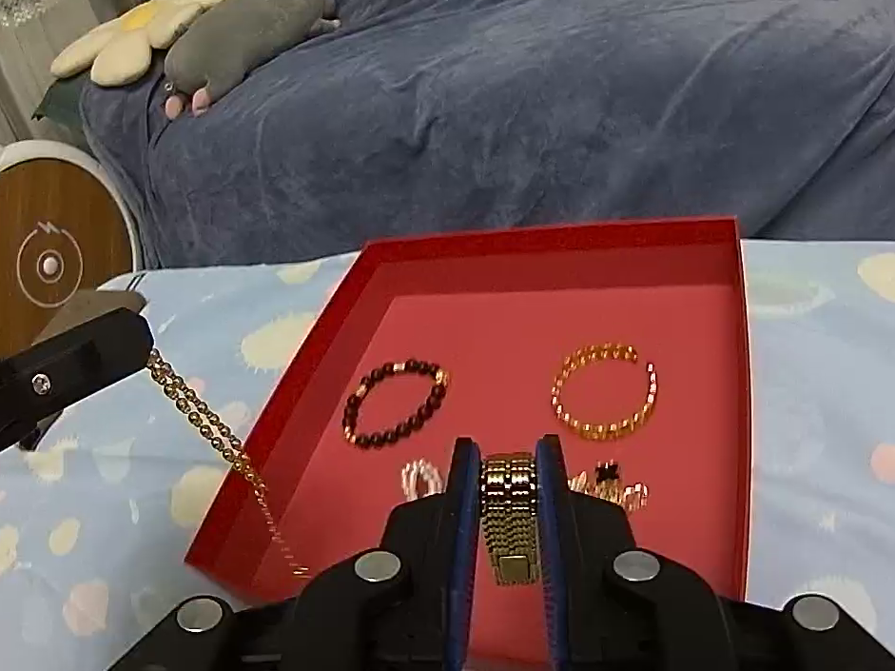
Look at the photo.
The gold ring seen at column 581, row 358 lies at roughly 0.322m from the camera.
